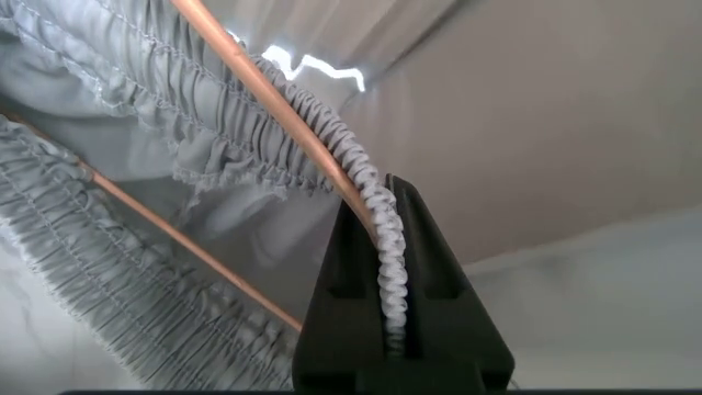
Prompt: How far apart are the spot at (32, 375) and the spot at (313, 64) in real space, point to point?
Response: The Euclidean distance from the spot at (32, 375) to the spot at (313, 64) measures 132.1 centimeters.

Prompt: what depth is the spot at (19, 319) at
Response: The spot at (19, 319) lies at roughly 83.6 centimeters from the camera.

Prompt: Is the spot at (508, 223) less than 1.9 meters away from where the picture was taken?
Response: Yes.

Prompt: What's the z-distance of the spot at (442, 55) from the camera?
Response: The z-distance from the camera to the spot at (442, 55) is 121.1 centimeters.

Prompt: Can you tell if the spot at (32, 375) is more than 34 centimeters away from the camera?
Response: Yes.

